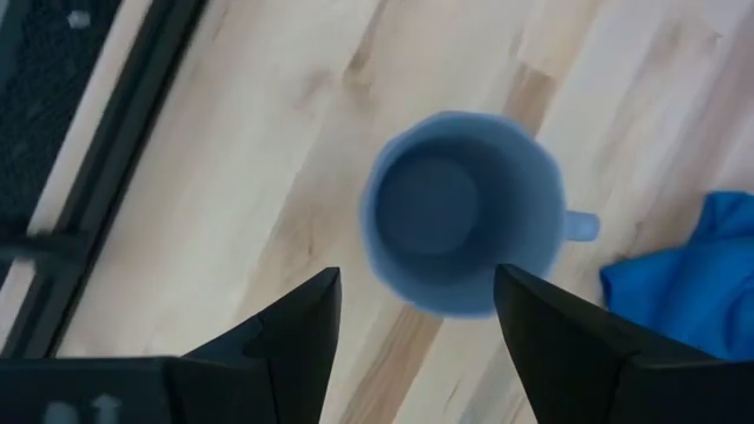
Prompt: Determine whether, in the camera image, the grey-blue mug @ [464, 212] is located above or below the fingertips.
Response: above

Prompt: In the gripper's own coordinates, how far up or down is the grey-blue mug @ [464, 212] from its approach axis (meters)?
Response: 0.030 meters down

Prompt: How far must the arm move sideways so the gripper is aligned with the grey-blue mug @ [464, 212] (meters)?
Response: 0.045 meters to the right

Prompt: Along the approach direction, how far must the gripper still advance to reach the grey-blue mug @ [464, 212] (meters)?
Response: 0.145 meters

